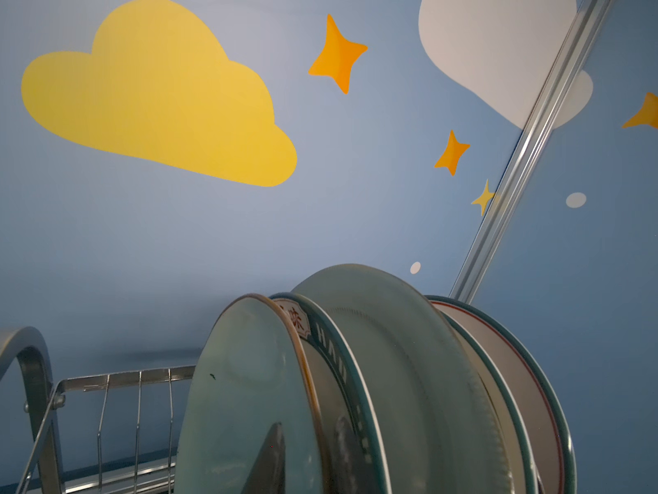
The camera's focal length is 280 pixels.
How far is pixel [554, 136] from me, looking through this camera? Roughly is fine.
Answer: Looks like 54 cm.
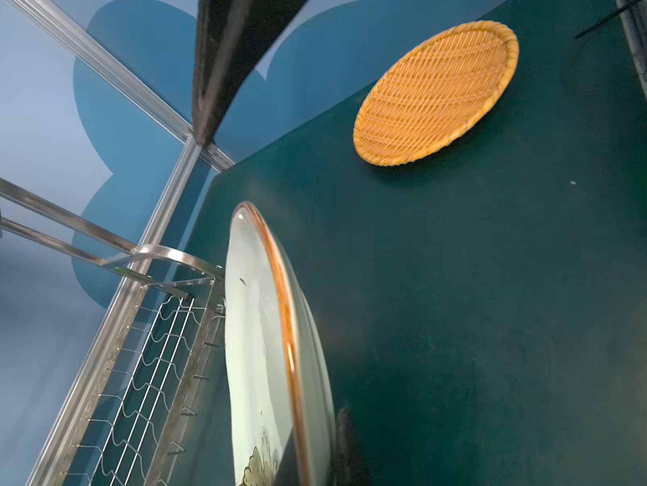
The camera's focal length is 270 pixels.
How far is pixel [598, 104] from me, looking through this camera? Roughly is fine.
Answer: Looks like 23 cm.
